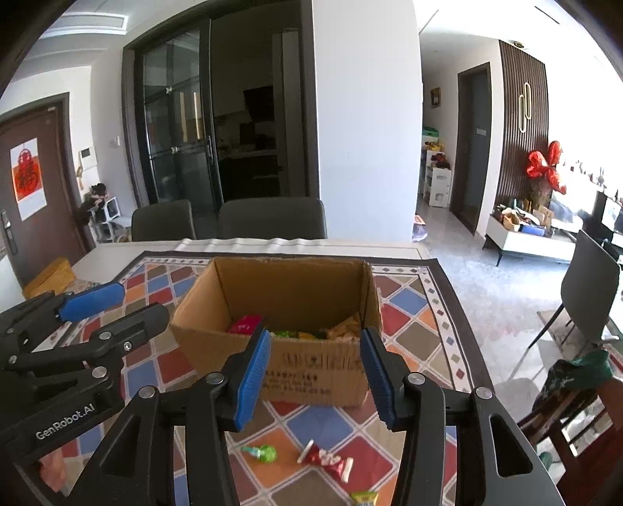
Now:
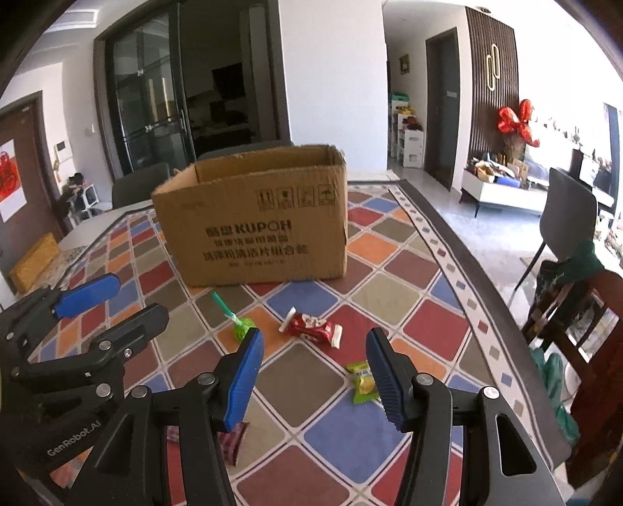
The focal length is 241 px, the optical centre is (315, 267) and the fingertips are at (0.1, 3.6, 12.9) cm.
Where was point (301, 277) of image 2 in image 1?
[321, 404]
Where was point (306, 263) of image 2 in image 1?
[327, 398]
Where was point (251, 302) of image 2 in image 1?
[272, 422]
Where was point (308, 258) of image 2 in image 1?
[330, 396]
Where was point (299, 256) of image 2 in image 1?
[321, 395]
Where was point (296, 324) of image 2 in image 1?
[313, 459]
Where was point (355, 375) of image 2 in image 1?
[358, 504]
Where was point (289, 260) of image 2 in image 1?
[311, 395]
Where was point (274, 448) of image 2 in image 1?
out of view
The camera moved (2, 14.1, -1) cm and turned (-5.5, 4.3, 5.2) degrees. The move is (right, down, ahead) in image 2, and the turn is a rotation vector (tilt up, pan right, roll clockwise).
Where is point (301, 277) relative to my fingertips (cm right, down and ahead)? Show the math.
Match in image 1: (321, 404)
Lens distortion: too large to triangulate
Depth by eye ≈ 31.0 cm
Right of the camera = (x - centre x) * depth / focal length = (301 - 315) * 31.0 / 241 = -1.8 cm
Down from the camera = (y - centre y) * depth / focal length = (277 - 267) * 31.0 / 241 = 1.3 cm
From the fingertips = (right, down, depth) - fingertips = (-1.8, 1.3, 31.0) - (0.1, 3.6, 12.9) = (-1.9, -2.3, 18.1) cm
Between the fingers? no
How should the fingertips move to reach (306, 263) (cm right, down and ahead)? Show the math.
Match in image 1: (327, 398)
Lens distortion: too large to triangulate
Depth by eye ≈ 29.5 cm
Right of the camera = (x - centre x) * depth / focal length = (306 - 315) * 29.5 / 241 = -1.1 cm
Down from the camera = (y - centre y) * depth / focal length = (263 - 267) * 29.5 / 241 = -0.5 cm
From the fingertips = (right, down, depth) - fingertips = (-1.1, -0.5, 29.5) - (0.1, 3.6, 12.9) = (-1.2, -4.1, 16.6) cm
Between the fingers? no
